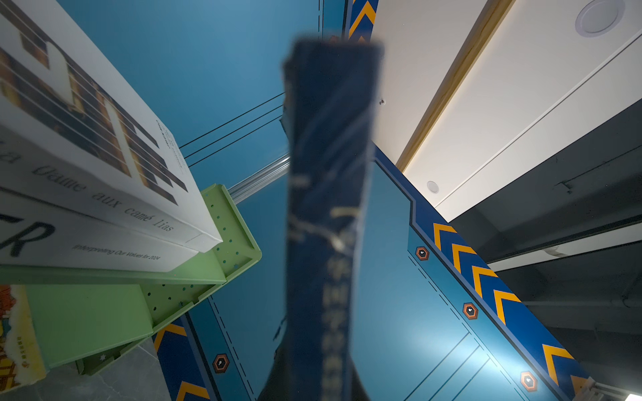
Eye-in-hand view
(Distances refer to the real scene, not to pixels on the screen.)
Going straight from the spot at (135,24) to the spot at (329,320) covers 0.503 m.
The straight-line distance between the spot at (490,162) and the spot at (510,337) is 1.380 m.
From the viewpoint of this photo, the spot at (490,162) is 1.637 m away.
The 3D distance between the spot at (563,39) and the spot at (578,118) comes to 0.373 m.
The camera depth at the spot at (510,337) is 0.636 m.
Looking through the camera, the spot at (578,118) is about 1.144 m away.
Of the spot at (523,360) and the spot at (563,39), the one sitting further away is the spot at (563,39).
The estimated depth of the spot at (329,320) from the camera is 0.053 m.
